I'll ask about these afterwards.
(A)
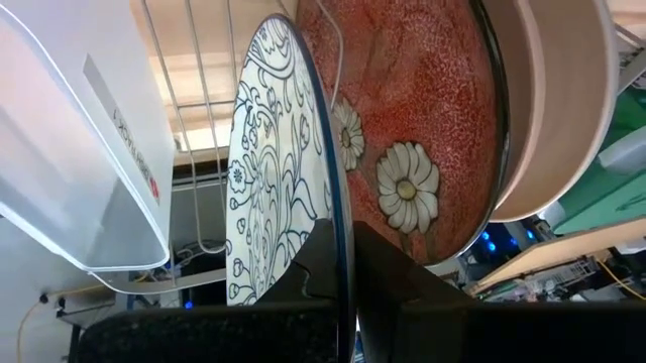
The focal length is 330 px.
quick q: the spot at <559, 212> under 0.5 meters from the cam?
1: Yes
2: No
1
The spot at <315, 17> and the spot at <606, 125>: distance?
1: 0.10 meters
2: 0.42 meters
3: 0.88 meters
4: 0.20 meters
4
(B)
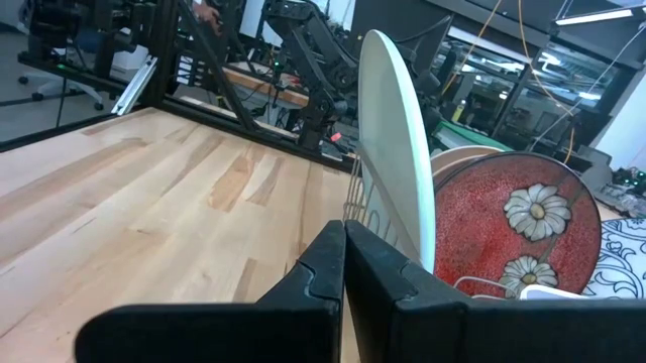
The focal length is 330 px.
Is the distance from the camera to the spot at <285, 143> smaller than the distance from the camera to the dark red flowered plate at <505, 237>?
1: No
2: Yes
1
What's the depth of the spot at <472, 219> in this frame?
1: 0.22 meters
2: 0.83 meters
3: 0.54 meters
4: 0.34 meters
4
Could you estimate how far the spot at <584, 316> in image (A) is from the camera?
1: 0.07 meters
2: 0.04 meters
2
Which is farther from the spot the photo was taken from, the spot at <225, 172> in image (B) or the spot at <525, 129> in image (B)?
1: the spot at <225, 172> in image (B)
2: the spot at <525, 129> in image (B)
2
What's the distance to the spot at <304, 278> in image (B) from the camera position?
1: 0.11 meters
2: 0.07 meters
2
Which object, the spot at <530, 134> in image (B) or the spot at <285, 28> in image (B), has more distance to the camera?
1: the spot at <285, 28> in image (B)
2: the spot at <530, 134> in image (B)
2
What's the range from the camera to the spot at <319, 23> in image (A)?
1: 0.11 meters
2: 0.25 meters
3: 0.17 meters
2
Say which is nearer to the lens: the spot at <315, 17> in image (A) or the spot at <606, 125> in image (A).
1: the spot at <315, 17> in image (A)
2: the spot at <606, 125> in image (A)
2
